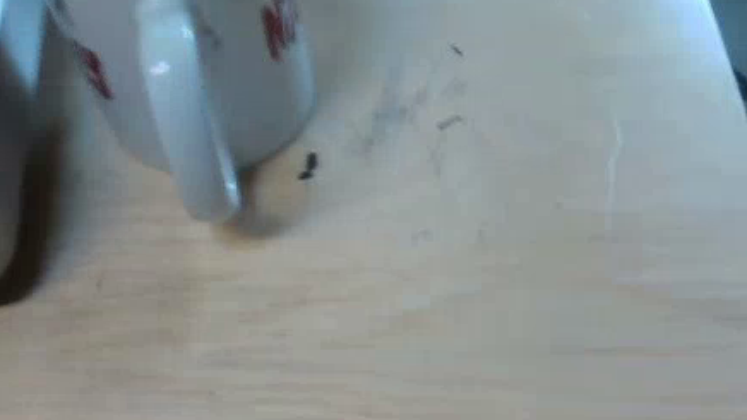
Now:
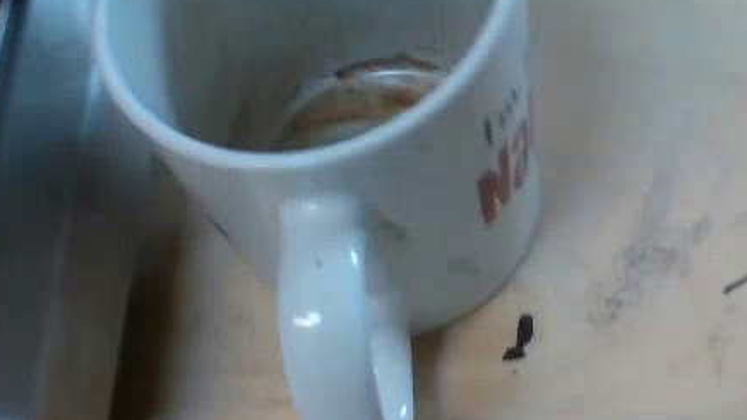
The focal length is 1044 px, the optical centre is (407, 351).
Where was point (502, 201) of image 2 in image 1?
[282, 45]
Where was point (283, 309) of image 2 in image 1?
[149, 65]
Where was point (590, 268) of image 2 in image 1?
[352, 123]
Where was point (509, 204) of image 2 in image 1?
[287, 52]
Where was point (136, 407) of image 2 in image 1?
[33, 232]
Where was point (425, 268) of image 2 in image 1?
[238, 88]
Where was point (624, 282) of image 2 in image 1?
[375, 129]
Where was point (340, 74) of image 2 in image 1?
hidden
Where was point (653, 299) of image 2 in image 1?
[394, 136]
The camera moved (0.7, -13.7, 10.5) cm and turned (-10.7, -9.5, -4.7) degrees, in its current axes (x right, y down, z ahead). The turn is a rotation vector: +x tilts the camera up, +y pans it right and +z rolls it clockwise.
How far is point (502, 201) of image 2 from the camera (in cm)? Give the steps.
Match in image 1: (282, 45)
Lens distortion: small
With the camera's turn undone = (282, 45) rotated by (10.7, 9.5, 4.7) degrees = (489, -183)
Disparity in y = -183 - 201 = -384 px
Pixels from centre = -183 - 351 = -534 px
Depth = (focal length * move down - pixels from centre * move ahead) / disparity = (1044 * (-13.7) - (-534) * 10.5) / (-384) = (-14302.8 - (-5607)) / (-384) = -8695.8 / (-384) = 22.6 cm
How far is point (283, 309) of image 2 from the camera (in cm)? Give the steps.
Match in image 1: (149, 65)
Lens distortion: small
With the camera's turn undone = (149, 65) rotated by (10.7, 9.5, 4.7) degrees = (349, -163)
Disparity in y = -163 - 309 = -472 px
Pixels from centre = -163 - 351 = -514 px
Depth = (focal length * move down - pixels from centre * move ahead) / disparity = (1044 * (-13.7) - (-514) * 10.5) / (-472) = (-14302.8 - (-5397)) / (-472) = -8905.8 / (-472) = 18.9 cm
